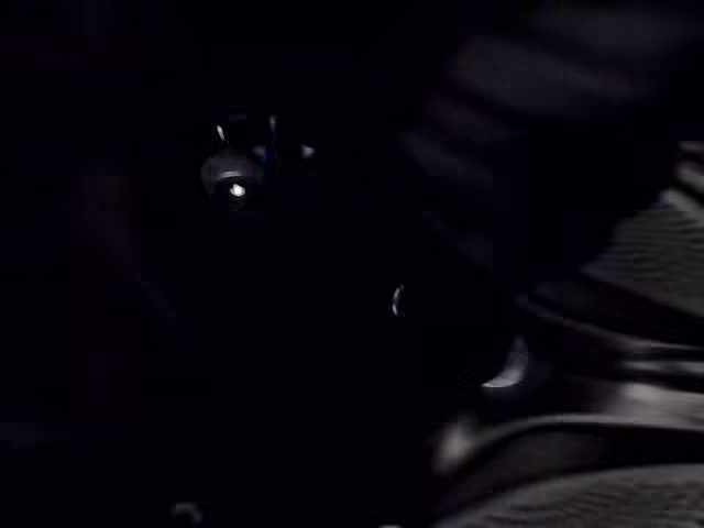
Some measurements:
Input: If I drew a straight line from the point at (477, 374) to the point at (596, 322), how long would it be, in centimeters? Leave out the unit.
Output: 10.0
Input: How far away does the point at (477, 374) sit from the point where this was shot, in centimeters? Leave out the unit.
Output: 8.8
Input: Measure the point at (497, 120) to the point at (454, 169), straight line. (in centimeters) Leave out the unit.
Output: 1.5
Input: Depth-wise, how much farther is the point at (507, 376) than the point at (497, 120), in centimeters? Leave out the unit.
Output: 2.9
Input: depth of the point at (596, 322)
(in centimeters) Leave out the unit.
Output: 15.2
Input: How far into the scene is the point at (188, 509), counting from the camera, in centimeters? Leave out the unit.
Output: 8.5
